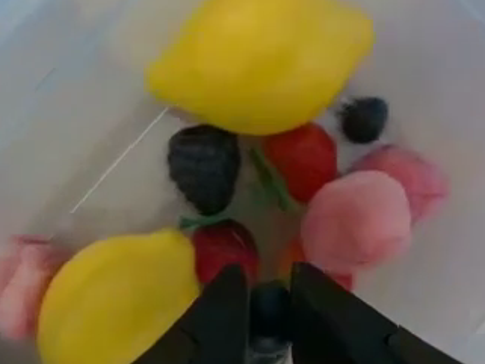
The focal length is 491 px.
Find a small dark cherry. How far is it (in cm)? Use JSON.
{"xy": [268, 310], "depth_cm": 9.4}
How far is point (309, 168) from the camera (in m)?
0.147
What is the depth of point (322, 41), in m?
0.129
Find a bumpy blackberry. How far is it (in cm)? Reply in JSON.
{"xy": [204, 163], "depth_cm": 14.5}
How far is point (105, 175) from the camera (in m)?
0.163
